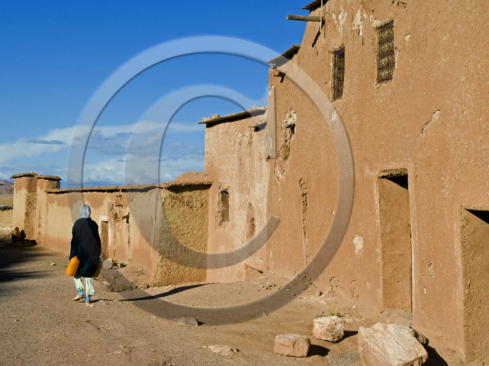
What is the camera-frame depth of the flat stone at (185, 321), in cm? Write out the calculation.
Opposite edges: (173, 320), (198, 323)
True size across the view ≈ 33.6 cm
Apparent size = √((198 - 173)² + (323 - 320)²) = 25 px
Focal length ≈ 810 px
Distance = focal length × true size / apparent size = 810 × 33.6 / 25 = 1088.6 cm
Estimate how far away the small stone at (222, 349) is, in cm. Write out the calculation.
Opposite edges: (207, 347), (237, 352)
True size across the view ≈ 32.2 cm
Apparent size = √((237 - 207)² + (352 - 347)²) = 30 px
Distance = focal length × true size / apparent size = 810 × 32.2 / 30 = 869.4 cm
